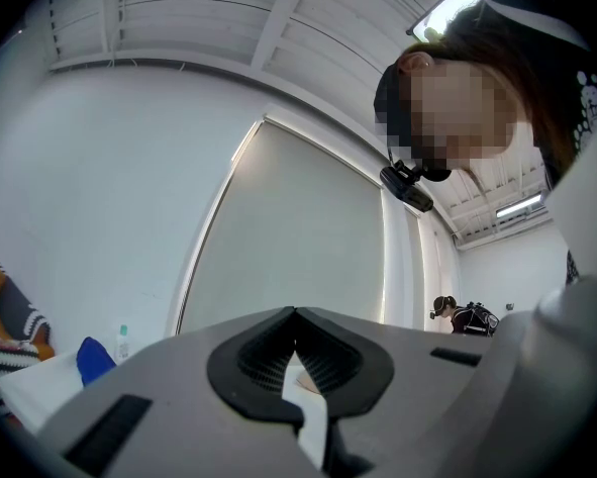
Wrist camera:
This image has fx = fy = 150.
The difference in camera distance, the point at (295, 94) minus the point at (247, 283), is 24.4 centimetres.
The direct distance between the point at (224, 223) and the point at (295, 94) works out to 125.3 centimetres.
The camera's distance to the point at (411, 239) comes out to 180.0 centimetres.
The estimated depth of the point at (301, 158) from the camera is 121.4 centimetres.
From where the picture was taken, the point at (288, 98) is about 114.1 centimetres away.
